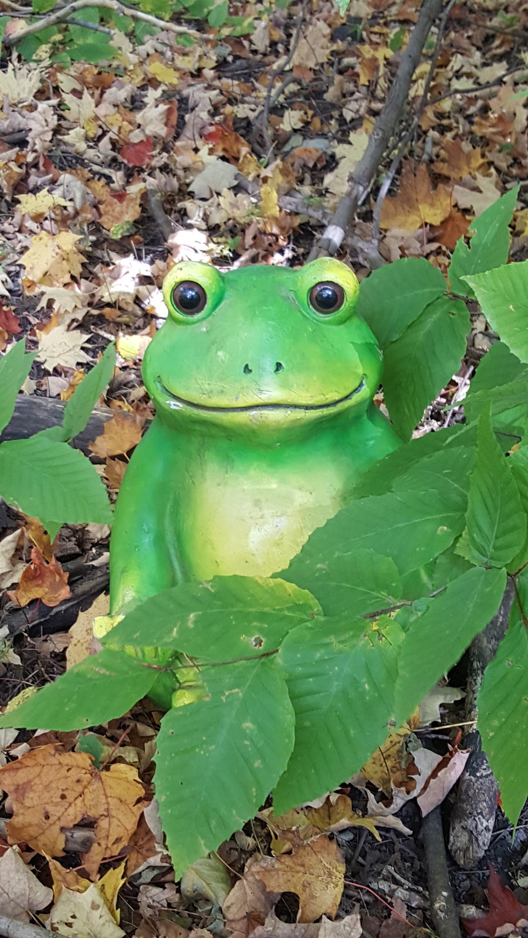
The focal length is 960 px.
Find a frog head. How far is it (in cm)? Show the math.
Location: (261, 346)
Edge pixels: (145, 356), (376, 342)
Span in pixels = √((376 − 145)² + (356 − 342)²) = 231 px
Physical span ≈ 16.6 cm
Depth = focal length × physical span ÷ span in pixels = 960 × 16.6 ÷ 231 = 69.0 cm
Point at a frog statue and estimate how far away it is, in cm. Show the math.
Location: (246, 424)
Edge pixels: (125, 609), (328, 258)
Span in pixels = √((328 − 125)² + (609 − 258)²) = 405 px
Physical span ≈ 30.2 cm
Depth = focal length × physical span ÷ span in pixels = 960 × 30.2 ÷ 405 = 71.6 cm
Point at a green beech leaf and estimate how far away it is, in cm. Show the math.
Location: (222, 757)
Edge pixels: (176, 877), (267, 659)
Span in pixels = √((267 − 176)² + (877 − 659)²) = 236 px
Physical span ≈ 12.5 cm
Depth = focal length × physical span ÷ span in pixels = 960 × 12.5 ÷ 236 = 50.8 cm
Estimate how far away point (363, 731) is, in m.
0.512
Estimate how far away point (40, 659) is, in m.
0.921
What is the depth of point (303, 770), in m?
0.515
